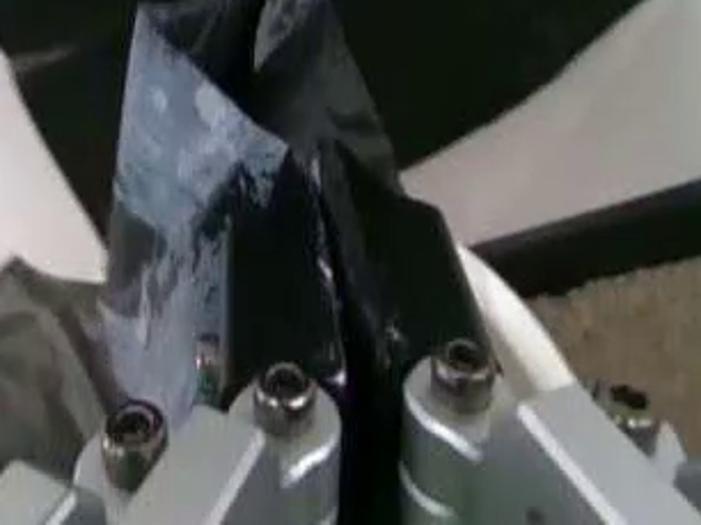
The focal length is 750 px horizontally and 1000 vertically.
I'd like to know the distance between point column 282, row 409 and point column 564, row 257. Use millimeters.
About 462 millimeters apart.

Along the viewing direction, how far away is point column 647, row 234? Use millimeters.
It's about 515 millimeters away.

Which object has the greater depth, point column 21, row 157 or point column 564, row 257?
Point column 564, row 257 is deeper.

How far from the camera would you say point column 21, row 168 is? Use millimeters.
392 millimeters.

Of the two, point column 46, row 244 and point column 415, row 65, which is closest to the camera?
Point column 415, row 65 is closer.

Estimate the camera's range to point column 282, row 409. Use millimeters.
I'd estimate 88 millimeters.

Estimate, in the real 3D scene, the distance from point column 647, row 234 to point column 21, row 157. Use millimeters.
That's roughly 391 millimeters.

